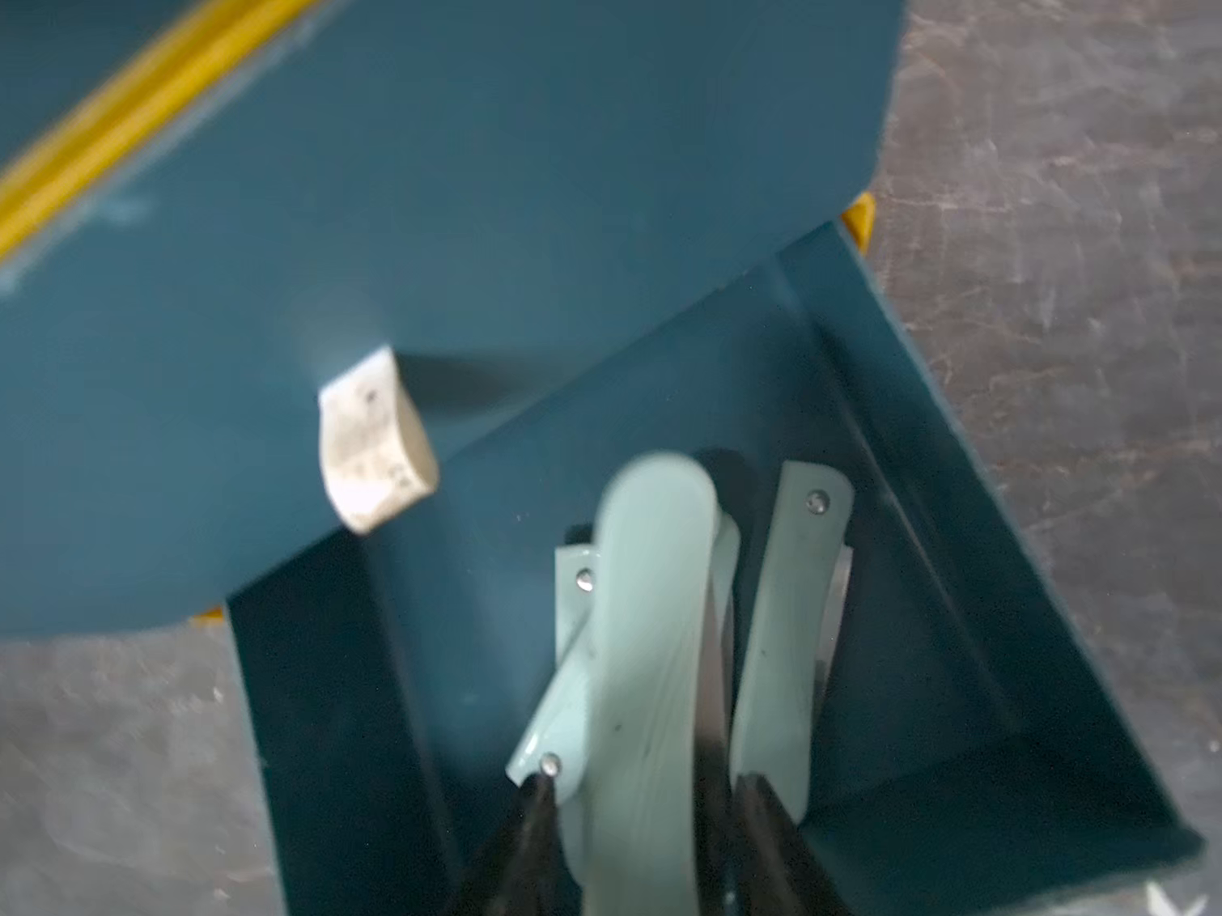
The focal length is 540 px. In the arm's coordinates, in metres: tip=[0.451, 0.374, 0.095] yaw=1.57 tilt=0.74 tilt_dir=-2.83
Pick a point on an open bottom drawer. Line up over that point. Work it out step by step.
Open bottom drawer: pixel (952, 605)
Where the gripper would land: (717, 728)
Error right in the image ~ 0.067 m
Error up in the image ~ 0.033 m
Image right, in the arm's axes = (cos(yaw), sin(yaw)) = (cos(1.57), sin(1.57)) = (0.001, 1.000)
Image up, in the arm's axes = (-sin(yaw), cos(yaw)) = (-1.000, 0.001)
Move = error right * image right + error up * image up = 0.067 * (0.001, 1.000) + 0.033 * (-1.000, 0.001) = (-0.033, 0.067) m
Target = tip + move = (0.451, 0.374) + (-0.033, 0.067) = (0.418, 0.441) m
Distance to move = sqrt((-0.033)**2 + 0.067**2) = 0.075 m
Lined up to begin with (within 0.02 m)? 0.075 >= 0.02, so no
